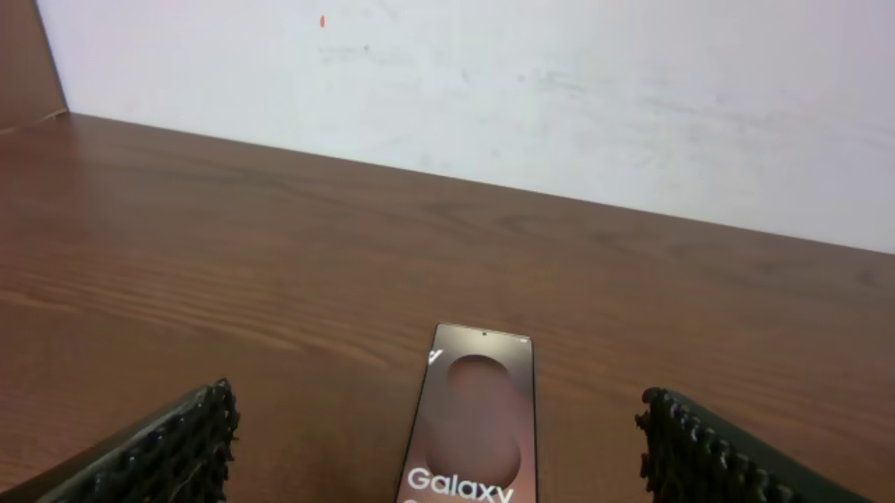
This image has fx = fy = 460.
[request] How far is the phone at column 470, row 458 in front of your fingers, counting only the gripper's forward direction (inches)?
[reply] 4.4
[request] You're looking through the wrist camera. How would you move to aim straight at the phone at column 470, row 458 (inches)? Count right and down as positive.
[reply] (+0.5, +6.0)
